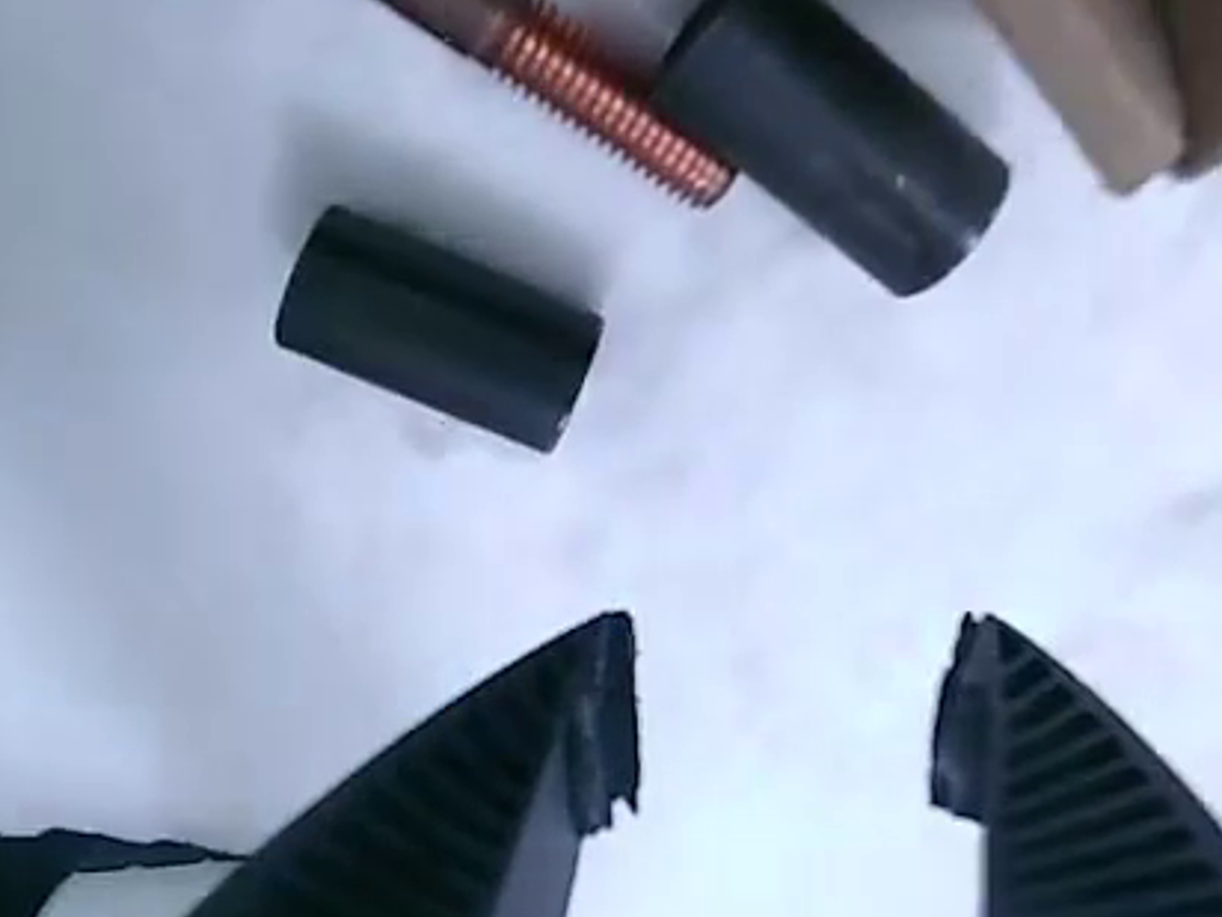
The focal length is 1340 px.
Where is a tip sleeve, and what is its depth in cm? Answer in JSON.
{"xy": [831, 117], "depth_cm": 12.7}
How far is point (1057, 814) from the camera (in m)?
0.10
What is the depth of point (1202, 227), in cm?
14.7
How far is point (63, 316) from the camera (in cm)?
17.2
